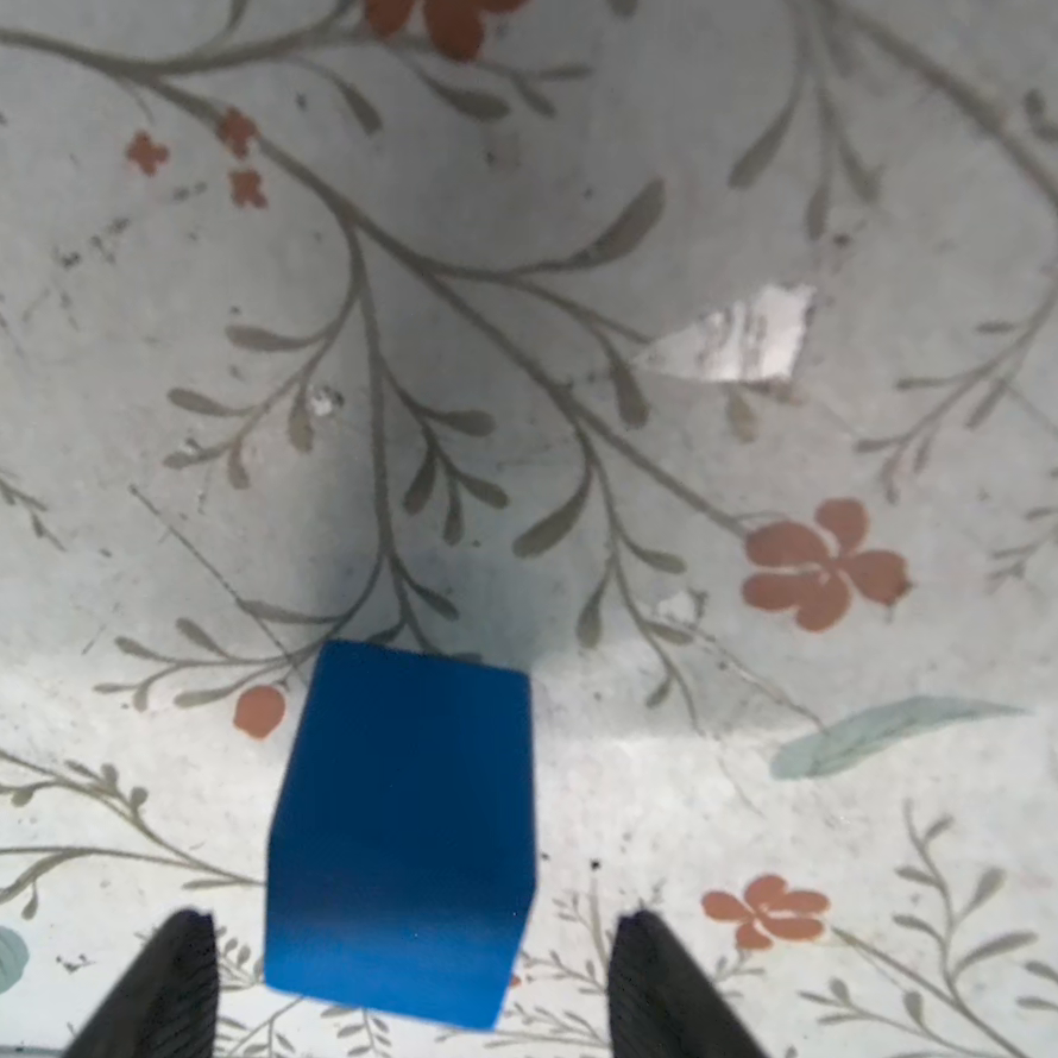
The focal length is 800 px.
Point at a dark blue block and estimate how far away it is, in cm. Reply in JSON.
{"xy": [404, 816], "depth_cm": 9.0}
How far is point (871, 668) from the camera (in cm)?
10.2
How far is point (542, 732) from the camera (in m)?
0.115
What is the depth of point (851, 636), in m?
0.101
